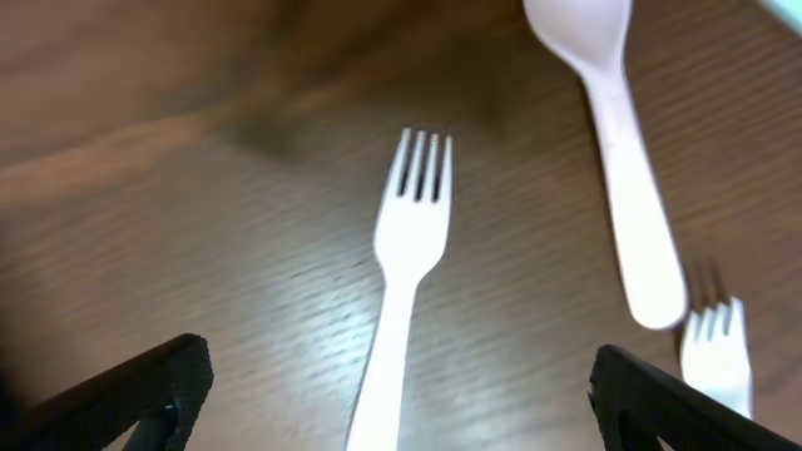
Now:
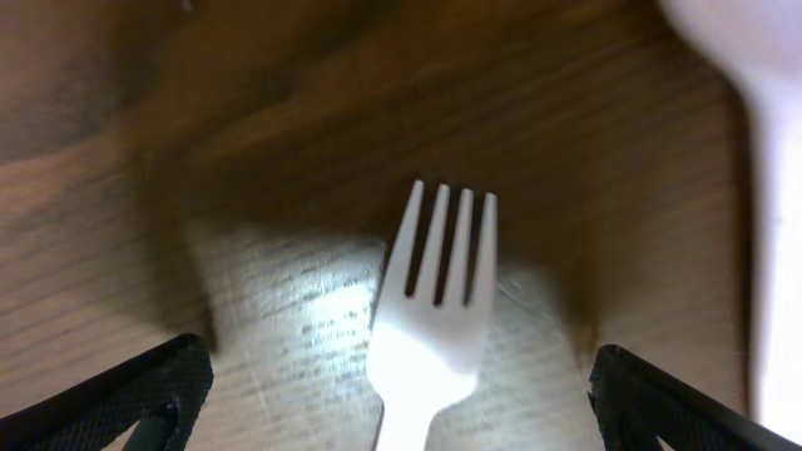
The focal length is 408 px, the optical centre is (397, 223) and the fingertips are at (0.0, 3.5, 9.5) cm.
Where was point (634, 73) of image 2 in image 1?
[522, 54]
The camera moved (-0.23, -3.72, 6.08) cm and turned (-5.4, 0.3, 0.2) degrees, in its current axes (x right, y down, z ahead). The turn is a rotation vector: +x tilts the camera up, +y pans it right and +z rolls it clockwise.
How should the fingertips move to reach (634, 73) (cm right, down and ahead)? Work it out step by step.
Match in image 1: (522, 54)
Lens distortion: small
With the camera's turn undone = (522, 54) rotated by (5.4, -0.3, -0.2) degrees = (525, 7)
Disparity in x = 525 - 634 = -109 px
Pixels from centre = 525 - 397 = 128 px
Depth = (focal length · move right - pixels from centre · move ahead) / disparity = (408 · (-0.23) - 128 · 6.08) / (-109) = (-93.84 - 778.24) / (-109) = -872.08 / (-109) = 8.0 cm
Right of the camera = (x - centre x) · depth / focal length = (634 - 397) · 8.0 / 408 = 4.6 cm
Down from the camera = (y - centre y) · depth / focal length = (73 - 223) · 8.0 / 408 = -2.9 cm
Offset = (right, down, depth) - fingertips = (4.6, -2.9, 8.0) - (0.0, 3.5, 9.5) = (4.6, -6.4, -1.5) cm
If I closed now, would that point be between the fingertips? no
